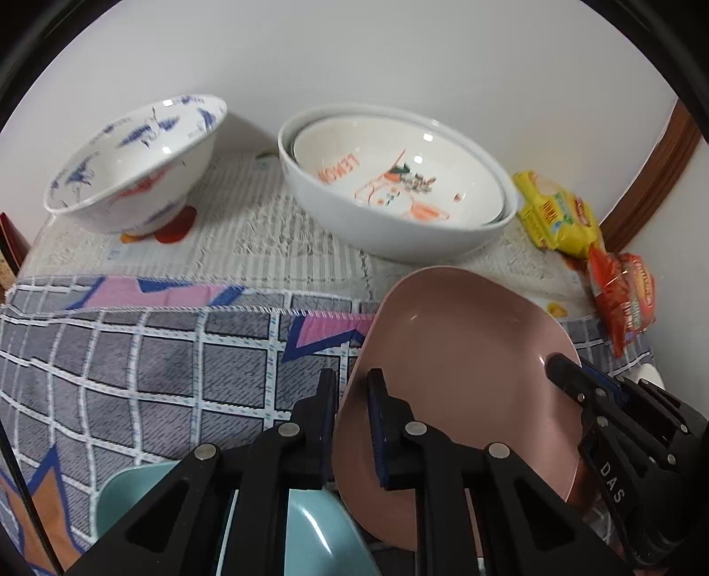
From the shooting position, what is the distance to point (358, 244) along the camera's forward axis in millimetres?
178

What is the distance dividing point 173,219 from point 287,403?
7.50 inches

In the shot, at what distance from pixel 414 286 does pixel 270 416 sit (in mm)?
107

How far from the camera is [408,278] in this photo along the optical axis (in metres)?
0.141

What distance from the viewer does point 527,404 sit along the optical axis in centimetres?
13.9

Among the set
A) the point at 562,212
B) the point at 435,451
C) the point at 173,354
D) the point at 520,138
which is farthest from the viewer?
the point at 520,138

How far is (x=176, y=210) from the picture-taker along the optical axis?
0.194 meters

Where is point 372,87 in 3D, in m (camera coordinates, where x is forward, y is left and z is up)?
(0.214, -0.023, 0.231)

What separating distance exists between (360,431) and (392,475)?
5.3cm

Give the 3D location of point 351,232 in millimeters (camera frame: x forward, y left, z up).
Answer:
(161, -1, 46)

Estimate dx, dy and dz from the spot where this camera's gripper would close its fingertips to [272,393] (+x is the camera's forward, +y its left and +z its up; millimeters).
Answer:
(11, 43, -12)

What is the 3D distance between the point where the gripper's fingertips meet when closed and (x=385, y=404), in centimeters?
4.1

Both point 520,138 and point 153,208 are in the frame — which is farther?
point 520,138

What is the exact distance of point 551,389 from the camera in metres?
0.135

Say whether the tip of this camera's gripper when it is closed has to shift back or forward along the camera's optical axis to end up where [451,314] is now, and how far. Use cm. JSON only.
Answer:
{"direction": "forward", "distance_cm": 2.7}

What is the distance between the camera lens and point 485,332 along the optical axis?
0.158 meters

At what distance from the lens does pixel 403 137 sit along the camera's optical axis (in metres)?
0.242

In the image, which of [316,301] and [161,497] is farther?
[316,301]

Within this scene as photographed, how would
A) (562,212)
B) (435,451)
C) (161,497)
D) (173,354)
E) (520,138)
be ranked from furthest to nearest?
(520,138), (562,212), (173,354), (435,451), (161,497)

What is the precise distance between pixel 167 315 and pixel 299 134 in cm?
16.9

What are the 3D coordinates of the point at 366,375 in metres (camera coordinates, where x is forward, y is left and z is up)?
(0.125, -0.007, -0.031)

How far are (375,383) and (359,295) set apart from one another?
0.080 meters

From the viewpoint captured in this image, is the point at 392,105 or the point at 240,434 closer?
the point at 240,434

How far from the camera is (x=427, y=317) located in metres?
0.154

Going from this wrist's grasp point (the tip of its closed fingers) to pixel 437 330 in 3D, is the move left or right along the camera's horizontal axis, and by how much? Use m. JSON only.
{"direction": "right", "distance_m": 0.052}

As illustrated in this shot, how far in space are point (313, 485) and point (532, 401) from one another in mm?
148

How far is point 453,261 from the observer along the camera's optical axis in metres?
0.220
